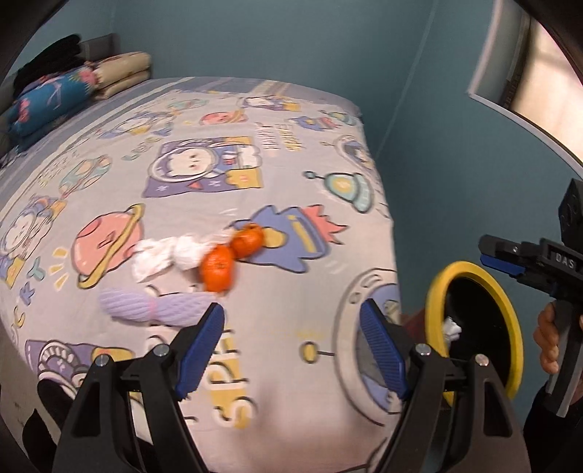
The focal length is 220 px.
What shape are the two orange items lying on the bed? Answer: Round
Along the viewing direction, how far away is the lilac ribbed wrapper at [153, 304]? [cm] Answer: 21.3
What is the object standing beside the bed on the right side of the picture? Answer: It is a bin with an open top.
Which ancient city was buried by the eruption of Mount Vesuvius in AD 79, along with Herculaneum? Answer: Pompeii
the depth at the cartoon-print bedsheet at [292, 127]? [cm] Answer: 65.2
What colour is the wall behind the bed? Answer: Teal
